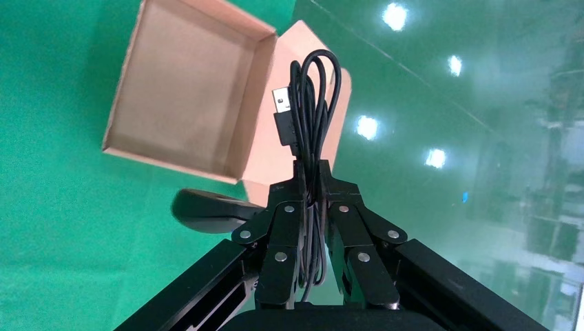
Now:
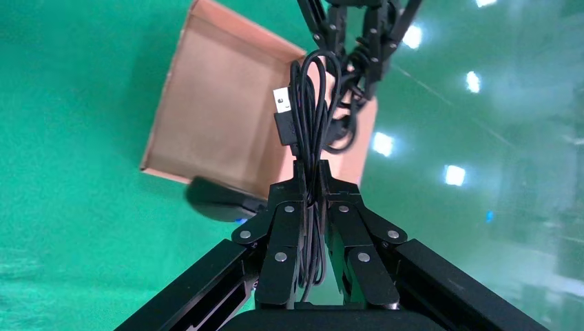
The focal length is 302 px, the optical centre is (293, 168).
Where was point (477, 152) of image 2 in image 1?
[454, 134]
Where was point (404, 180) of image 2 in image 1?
[380, 161]
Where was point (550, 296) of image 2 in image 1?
[519, 270]
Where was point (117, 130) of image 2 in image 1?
[76, 108]
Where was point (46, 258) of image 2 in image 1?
[3, 241]
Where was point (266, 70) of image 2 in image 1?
[236, 48]
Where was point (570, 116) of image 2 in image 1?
[547, 99]
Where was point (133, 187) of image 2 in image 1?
[97, 168]
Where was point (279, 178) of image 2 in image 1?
[250, 159]
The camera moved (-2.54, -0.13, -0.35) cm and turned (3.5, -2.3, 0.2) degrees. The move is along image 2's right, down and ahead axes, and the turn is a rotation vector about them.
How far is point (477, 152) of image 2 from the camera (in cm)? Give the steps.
Match in image 1: (454, 134)
Lens distortion: small
Corrected for the turn = (454, 134) rotated by (-3.5, 2.3, -0.2) degrees = (469, 151)
Parallax in x = 469 - 477 = -8 px, too small to triangulate
Estimated depth ≈ 83.3 cm
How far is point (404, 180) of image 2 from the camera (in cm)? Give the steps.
Match in image 1: (380, 161)
Lens distortion: small
Corrected for the turn = (380, 161) rotated by (-3.5, 2.3, -0.2) degrees = (393, 179)
Parallax in x = 393 - 404 = -11 px
Pixels from centre = 393 - 293 = 100 px
Depth = (focal length × move right - pixels from centre × move ahead) / parallax = (302 × (-2.54) - 100 × (-0.35)) / (-11) = (-767.08 - (-35)) / (-11) = -732.08 / (-11) = 66.6 cm
